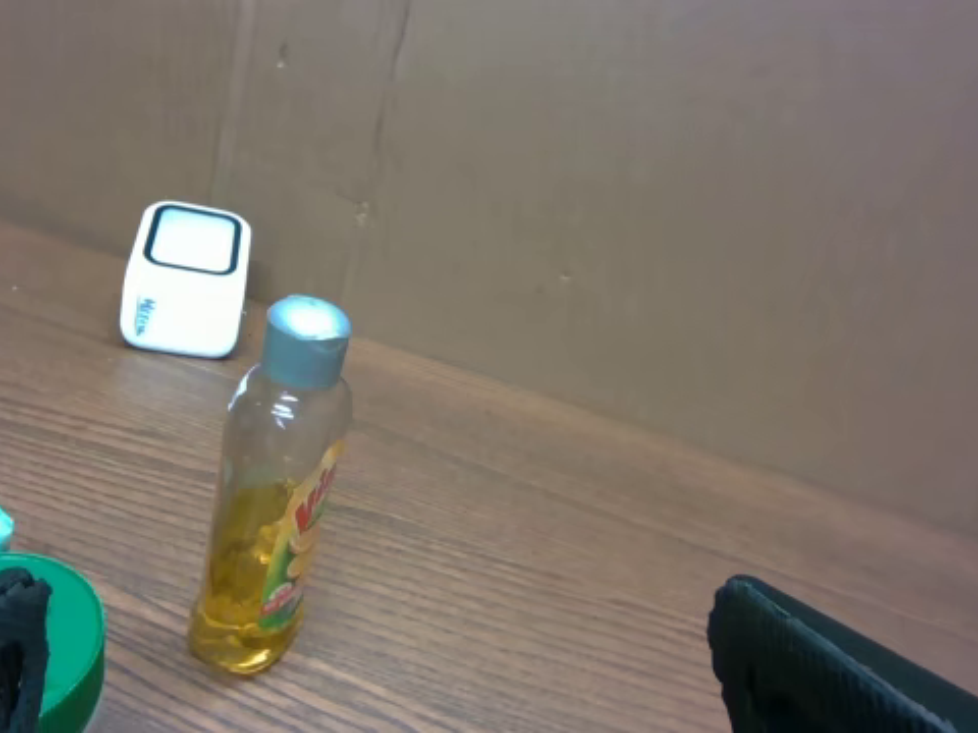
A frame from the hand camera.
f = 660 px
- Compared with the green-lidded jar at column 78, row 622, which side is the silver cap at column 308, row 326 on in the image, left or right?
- Right
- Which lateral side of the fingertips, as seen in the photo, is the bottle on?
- Left
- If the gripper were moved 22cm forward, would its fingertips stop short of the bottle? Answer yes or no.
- No
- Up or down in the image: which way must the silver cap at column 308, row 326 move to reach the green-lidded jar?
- Down
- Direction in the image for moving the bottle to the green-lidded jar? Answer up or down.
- Down
